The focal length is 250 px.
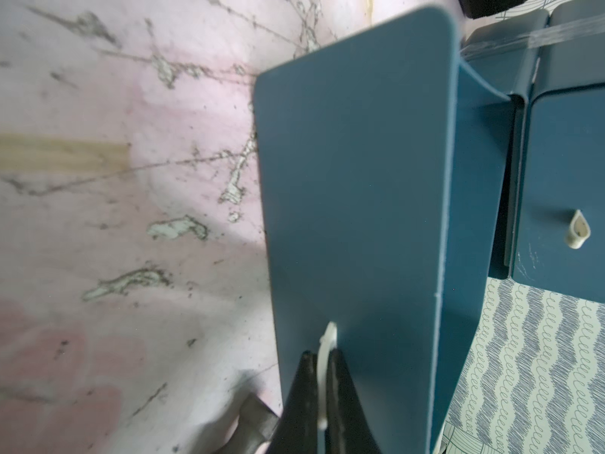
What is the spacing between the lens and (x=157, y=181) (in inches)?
3.11

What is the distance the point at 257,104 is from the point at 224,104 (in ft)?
0.037

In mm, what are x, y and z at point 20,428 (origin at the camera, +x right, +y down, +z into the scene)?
(-66, 44, 66)

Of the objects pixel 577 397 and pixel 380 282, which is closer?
pixel 380 282

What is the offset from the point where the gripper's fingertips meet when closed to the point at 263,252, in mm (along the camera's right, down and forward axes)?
(-24, -38, 14)

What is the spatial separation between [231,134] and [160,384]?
0.082 meters

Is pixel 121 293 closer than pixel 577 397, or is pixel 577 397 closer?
pixel 121 293

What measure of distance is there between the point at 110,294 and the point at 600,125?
234 mm

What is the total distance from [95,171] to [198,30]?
0.167ft

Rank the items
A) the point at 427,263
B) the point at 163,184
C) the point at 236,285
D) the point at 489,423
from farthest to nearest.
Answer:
the point at 489,423, the point at 236,285, the point at 163,184, the point at 427,263

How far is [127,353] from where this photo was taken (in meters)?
0.079

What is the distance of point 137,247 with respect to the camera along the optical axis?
0.078 meters

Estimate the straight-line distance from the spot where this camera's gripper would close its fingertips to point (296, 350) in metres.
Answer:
0.017

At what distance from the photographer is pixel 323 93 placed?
0.070m

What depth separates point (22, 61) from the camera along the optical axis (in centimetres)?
5.8

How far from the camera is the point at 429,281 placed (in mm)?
61

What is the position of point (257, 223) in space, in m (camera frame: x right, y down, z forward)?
(-0.018, -0.002, 0.106)

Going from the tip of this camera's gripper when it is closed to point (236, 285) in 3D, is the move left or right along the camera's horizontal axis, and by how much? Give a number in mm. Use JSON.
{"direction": "left", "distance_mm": 33}

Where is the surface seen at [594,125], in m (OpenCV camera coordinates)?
(0.163, -0.053, 0.128)

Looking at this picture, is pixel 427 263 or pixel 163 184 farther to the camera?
pixel 163 184

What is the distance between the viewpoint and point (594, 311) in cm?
45.5

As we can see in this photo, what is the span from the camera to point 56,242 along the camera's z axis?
66mm

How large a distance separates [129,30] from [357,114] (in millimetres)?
64

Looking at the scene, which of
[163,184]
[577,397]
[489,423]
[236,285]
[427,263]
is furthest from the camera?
[489,423]

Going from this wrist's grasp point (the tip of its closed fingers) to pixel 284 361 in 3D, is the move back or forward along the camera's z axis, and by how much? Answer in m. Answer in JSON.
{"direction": "forward", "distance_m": 0.024}

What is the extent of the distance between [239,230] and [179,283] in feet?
0.087

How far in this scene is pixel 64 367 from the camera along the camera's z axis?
70 mm
